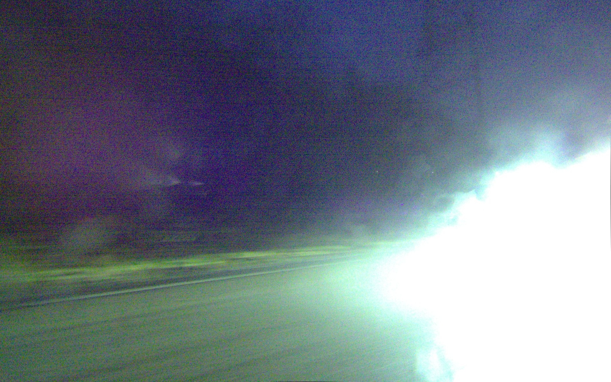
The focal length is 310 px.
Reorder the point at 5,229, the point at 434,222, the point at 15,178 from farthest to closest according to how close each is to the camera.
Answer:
the point at 434,222 → the point at 15,178 → the point at 5,229

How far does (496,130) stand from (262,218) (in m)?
31.5

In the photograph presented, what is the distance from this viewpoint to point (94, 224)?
26.8 feet

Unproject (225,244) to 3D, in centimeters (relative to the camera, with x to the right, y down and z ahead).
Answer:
(-243, 142, 918)

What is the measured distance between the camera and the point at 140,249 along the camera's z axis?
26.3ft

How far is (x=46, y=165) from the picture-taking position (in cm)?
962

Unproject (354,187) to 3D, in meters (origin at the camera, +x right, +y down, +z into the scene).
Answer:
(2.38, -0.26, 15.93)

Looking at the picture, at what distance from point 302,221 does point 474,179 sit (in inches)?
631

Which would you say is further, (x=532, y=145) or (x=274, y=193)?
(x=532, y=145)

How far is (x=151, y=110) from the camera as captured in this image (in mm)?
10450

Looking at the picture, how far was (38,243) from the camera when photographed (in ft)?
24.2

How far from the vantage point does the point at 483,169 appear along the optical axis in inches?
993

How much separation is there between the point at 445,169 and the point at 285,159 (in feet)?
33.7

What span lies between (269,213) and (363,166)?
5.83 metres

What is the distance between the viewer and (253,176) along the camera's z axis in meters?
13.6

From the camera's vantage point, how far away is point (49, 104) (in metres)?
8.37

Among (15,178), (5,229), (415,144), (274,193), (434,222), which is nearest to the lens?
(5,229)

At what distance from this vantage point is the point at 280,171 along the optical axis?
1252 centimetres

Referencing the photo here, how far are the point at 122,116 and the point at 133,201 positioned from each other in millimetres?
2450

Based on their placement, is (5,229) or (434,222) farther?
(434,222)

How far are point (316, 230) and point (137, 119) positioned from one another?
679cm

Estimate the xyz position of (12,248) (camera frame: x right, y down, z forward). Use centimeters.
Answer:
(-662, 118, 702)
